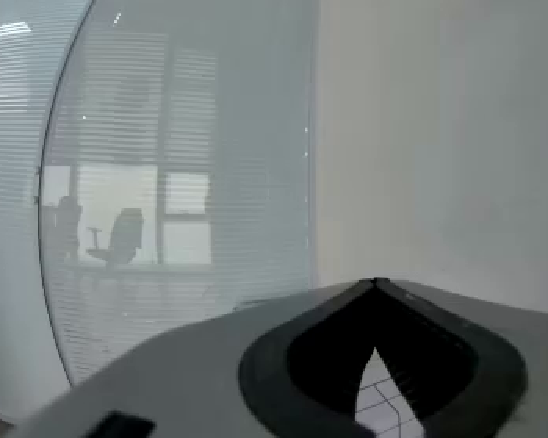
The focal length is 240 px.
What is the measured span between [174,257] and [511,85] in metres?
1.140

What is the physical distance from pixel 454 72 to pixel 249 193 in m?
0.805

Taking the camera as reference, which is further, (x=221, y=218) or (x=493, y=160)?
(x=221, y=218)

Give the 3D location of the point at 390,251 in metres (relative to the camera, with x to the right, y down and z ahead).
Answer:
(0.444, 0.143, 0.862)

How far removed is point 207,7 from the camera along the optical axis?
0.819 meters

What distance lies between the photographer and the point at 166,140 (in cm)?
85.5

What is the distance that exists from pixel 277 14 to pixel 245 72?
1.138 feet

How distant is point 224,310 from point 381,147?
34.75 inches

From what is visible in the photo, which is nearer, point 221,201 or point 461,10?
point 461,10

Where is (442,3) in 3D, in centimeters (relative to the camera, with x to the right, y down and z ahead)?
(49.2, -70.9, 43.0)

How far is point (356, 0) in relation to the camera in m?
0.876

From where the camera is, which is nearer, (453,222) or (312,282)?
(453,222)

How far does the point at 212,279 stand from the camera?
0.903 m

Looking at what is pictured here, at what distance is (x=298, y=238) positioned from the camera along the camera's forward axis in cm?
92.8

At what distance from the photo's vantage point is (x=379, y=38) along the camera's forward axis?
0.815 metres

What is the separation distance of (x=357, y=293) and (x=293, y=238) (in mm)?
833

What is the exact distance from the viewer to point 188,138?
0.863 m

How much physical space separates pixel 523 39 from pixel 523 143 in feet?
0.861

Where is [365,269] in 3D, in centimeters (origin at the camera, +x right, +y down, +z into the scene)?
(36.2, 22.3, 93.7)

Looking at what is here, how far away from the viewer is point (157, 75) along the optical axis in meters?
0.829

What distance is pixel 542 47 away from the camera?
7.38 inches
